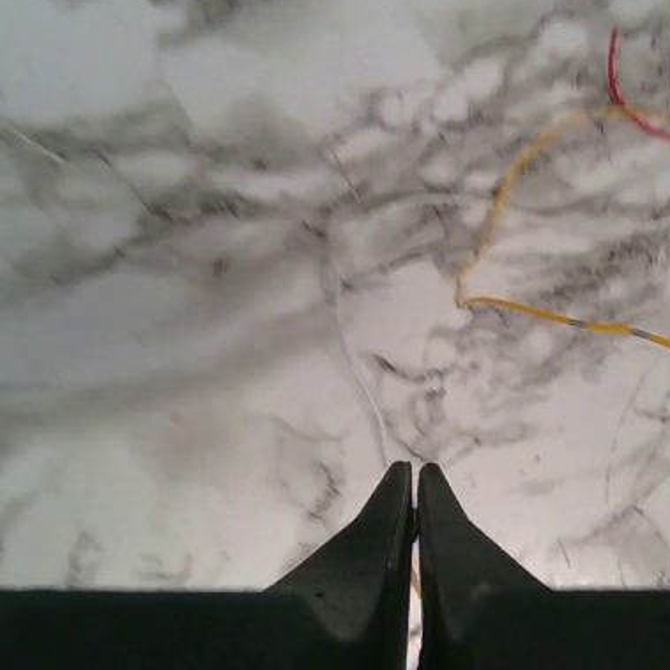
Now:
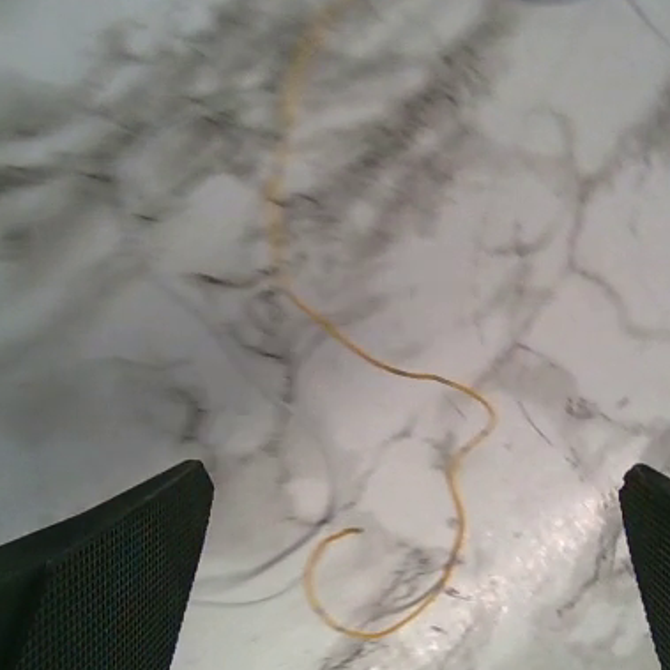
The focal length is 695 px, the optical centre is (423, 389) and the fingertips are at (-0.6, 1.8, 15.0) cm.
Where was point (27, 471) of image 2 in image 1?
[152, 507]
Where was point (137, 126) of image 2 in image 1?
[363, 191]
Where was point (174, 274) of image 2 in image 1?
[353, 349]
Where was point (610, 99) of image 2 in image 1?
out of view
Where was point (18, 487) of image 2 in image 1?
[138, 520]
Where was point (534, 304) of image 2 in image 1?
[660, 473]
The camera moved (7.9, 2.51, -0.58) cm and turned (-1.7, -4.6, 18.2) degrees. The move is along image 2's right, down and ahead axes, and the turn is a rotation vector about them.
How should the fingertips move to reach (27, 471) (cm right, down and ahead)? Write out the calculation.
Match in image 1: (152, 507)
Lens distortion: small
Without the rotation = (152, 507) rotated by (1.7, 4.6, -18.2) degrees = (260, 551)
Shift in x = 260 − 27 = 233 px
Pixels from centre = 260 − 423 = -163 px
Depth = (focal length × move right − pixels from centre × move ahead) ÷ shift = (695 × 7.9 − (-163) × (-0.58)) ÷ 233 = (5490.5 − 94.54) ÷ 233 = 5395.96 ÷ 233 = 23.2 cm
Right of the camera ≈ -13.4 cm
Down from the camera ≈ 2.8 cm
Offset = (right, down, depth) − fingertips = (-13.4, 2.8, 23.2) − (-0.6, 1.8, 15.0) = (-12.8, 1.0, 8.2) cm
Between the fingers? no
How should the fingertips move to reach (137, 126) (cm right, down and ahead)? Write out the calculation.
Match in image 1: (363, 191)
Lens distortion: small
Without the rotation = (363, 191) rotated by (1.7, 4.6, -18.2) degrees = (356, 190)
Shift in x = 356 − 137 = 219 px
Pixels from centre = 356 − 423 = -67 px
Depth = (focal length × move right − pixels from centre × move ahead) ÷ shift = (695 × 7.9 − (-67) × (-0.58)) ÷ 219 = (5490.5 − 38.86) ÷ 219 = 5451.64 ÷ 219 = 24.9 cm
Right of the camera ≈ -10.4 cm
Down from the camera ≈ -9.5 cm
Offset = (right, down, depth) − fingertips = (-10.4, -9.5, 24.9) − (-0.6, 1.8, 15.0) = (-9.8, -11.3, 9.9) cm
Between the fingers? no
